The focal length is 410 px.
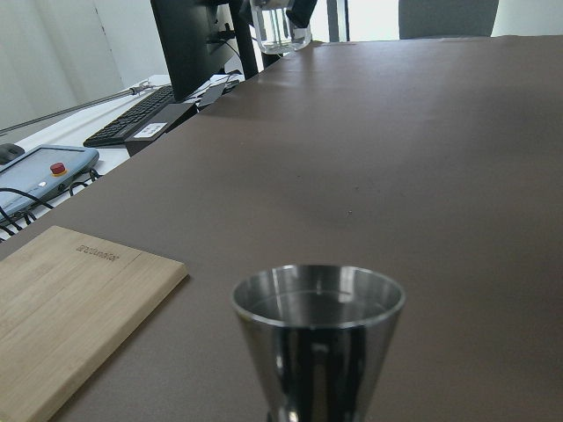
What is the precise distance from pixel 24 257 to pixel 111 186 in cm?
19.4

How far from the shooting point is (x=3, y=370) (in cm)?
36.6

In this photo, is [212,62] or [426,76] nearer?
[426,76]

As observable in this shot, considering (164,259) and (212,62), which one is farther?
(212,62)

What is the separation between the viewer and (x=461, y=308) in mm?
371

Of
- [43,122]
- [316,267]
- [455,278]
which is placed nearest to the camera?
[316,267]

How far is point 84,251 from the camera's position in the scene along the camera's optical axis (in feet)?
1.645

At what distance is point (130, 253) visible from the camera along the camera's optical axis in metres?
0.484

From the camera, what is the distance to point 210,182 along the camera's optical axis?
0.636 meters

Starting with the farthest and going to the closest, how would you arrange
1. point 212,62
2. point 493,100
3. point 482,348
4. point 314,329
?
point 212,62
point 493,100
point 482,348
point 314,329

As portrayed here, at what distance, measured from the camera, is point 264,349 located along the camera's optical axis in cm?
11.3

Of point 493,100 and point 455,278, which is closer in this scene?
point 455,278

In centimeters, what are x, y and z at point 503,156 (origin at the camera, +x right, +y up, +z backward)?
(31.2, 8.1, -57.5)

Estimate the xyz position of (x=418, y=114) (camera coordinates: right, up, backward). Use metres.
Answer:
(0.243, 0.176, -0.731)

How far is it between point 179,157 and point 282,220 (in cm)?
29.4

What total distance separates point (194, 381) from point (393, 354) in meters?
0.170

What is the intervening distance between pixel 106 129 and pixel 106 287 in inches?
32.43

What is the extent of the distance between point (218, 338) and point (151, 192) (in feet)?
1.074

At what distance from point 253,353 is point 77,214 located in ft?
1.909

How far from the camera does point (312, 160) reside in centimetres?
64.8

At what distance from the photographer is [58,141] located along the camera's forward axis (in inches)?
45.71

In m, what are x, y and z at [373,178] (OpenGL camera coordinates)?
(0.129, 0.049, -0.577)

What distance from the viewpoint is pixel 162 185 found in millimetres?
651
